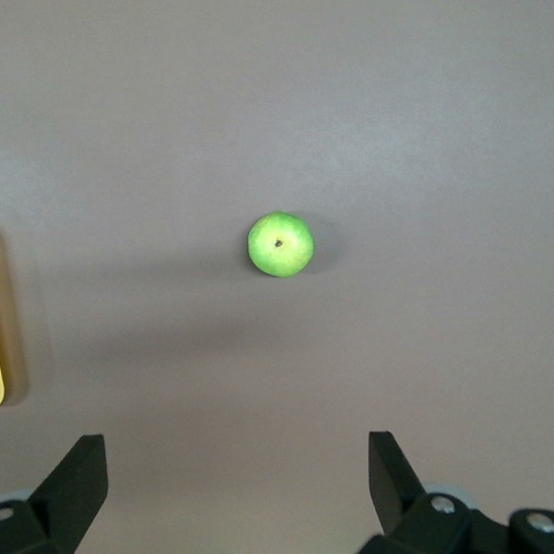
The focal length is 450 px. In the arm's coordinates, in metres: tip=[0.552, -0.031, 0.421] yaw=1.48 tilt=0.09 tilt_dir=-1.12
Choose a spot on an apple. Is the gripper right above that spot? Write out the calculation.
Apple: pixel (281, 239)
Where the gripper would land: (278, 278)
Offset right in the image ≈ 0.005 m
Offset up in the image ≈ 0.048 m
Image right, in the arm's axes = (cos(yaw), sin(yaw)) = (cos(1.48), sin(1.48)) = (0.091, 0.996)
Image up, in the arm's axes = (-sin(yaw), cos(yaw)) = (-0.996, 0.091)
Move = offset right × image right + offset up × image up = 0.005 × (0.091, 0.996) + 0.048 × (-0.996, 0.091) = (-0.047, 0.009) m
Target = tip + move = (0.552, -0.031) + (-0.047, 0.009) = (0.505, -0.022) m
Distance to move = √((-0.047)² + 0.009²) = 0.048 m
Lined up (within 0.02 m)? 0.048 ≥ 0.02, so no
